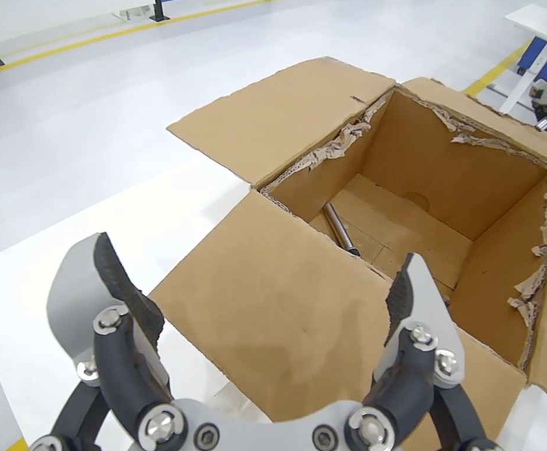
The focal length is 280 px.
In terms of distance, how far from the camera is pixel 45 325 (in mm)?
292

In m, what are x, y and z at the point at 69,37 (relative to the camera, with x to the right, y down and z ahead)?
(-1.679, -1.557, 2.231)

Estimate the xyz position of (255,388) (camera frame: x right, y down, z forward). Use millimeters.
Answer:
(-10, 98, 162)

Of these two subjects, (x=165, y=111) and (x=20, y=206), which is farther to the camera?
(x=165, y=111)

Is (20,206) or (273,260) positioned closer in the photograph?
(273,260)

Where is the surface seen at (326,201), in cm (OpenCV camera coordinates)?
(8.2, -3.6, 44.2)

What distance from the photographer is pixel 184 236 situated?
39.0 centimetres

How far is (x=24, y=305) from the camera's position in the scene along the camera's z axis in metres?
0.302

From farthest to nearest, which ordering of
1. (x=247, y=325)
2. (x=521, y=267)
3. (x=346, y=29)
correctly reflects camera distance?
(x=346, y=29) → (x=521, y=267) → (x=247, y=325)

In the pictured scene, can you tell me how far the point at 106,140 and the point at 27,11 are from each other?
1.506 metres

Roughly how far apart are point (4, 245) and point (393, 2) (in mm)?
4618

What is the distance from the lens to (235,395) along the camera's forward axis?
279 millimetres

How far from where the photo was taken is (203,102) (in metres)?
1.815

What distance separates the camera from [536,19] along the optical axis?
160.8 centimetres

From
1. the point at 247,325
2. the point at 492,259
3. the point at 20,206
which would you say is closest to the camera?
the point at 247,325

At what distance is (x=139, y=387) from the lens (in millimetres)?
68

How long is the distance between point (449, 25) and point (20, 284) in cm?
445.2

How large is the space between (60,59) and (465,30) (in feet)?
13.489

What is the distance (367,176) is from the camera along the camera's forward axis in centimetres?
51.2

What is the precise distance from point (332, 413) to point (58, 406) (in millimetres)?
316

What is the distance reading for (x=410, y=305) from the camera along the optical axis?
0.092 m

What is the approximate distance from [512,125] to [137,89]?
6.668 feet

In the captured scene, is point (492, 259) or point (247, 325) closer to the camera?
point (247, 325)
